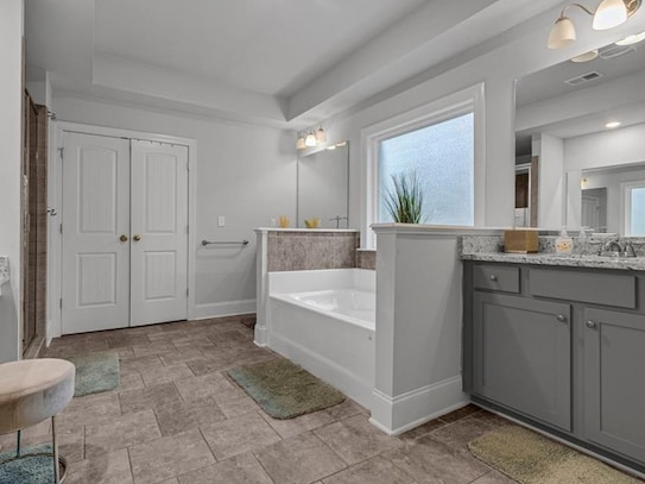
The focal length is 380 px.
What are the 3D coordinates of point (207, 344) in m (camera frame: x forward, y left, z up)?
(3.41, 1.03, -0.91)

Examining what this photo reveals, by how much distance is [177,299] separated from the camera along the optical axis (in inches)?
169

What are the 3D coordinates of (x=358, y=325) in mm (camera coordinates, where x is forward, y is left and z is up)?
(2270, -213, -496)

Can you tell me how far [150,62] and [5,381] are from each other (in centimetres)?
334

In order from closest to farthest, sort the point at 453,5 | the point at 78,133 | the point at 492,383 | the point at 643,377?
the point at 643,377
the point at 492,383
the point at 453,5
the point at 78,133

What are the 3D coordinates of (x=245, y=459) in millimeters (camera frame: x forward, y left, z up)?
(1675, 340, -956)

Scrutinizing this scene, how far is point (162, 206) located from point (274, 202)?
1369mm

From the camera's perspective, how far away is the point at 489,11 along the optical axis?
2.32 metres

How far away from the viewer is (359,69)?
3379 millimetres

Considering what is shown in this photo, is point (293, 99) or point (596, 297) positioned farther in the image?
point (293, 99)

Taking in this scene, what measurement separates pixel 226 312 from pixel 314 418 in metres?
2.78

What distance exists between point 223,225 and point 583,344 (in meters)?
3.79

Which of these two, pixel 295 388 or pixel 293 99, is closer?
pixel 295 388

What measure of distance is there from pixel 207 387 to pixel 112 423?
0.59m

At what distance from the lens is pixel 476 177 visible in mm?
2809

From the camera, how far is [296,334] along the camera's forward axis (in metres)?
2.92

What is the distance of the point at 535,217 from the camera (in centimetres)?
240

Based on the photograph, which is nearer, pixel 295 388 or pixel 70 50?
pixel 295 388

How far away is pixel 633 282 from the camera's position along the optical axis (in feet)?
5.01

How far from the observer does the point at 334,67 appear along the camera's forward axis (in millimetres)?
3701

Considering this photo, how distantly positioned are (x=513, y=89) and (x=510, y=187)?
64 cm

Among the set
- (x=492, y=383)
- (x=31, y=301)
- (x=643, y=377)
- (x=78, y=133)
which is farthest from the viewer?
(x=78, y=133)

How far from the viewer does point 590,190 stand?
2.16 metres
